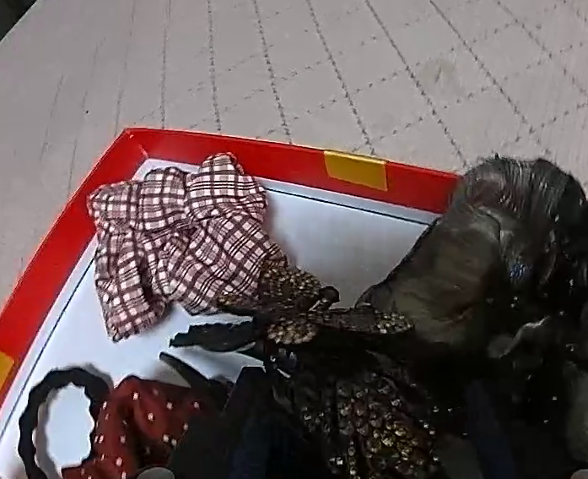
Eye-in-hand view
### Please compare the black rhinestone hair clip at [368, 407] and point [477, 139] and say which is nearer to the camera.
the black rhinestone hair clip at [368, 407]

### Camera-to-point [515, 81] range?
220 mm

### Is point [41, 372] or is point [472, 241] the farther one from the camera?
point [41, 372]

### Camera-to-point [569, 235] range?
121 mm

### Depth comparison between point [48, 207] and point [152, 433]: which is farther?
point [48, 207]

### Roughly how far is the black rhinestone hair clip at [368, 407] from point [515, 81] in the actual scene?
178 mm

